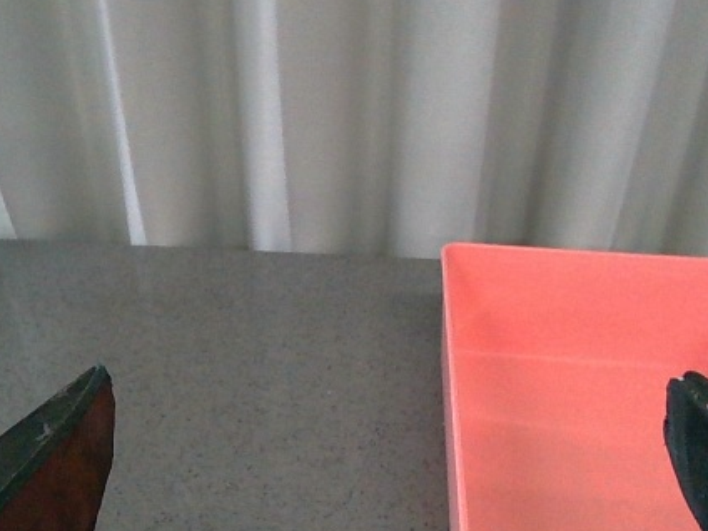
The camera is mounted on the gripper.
Camera distance of the point at 139,127 in cm?

66.3 centimeters

Camera distance of the point at 298,25 in cm?

59.9 centimeters

Camera distance of the point at 394,24 in cm?

62.5 centimeters

Camera distance of the point at 176,381 in cm?

54.9 centimeters

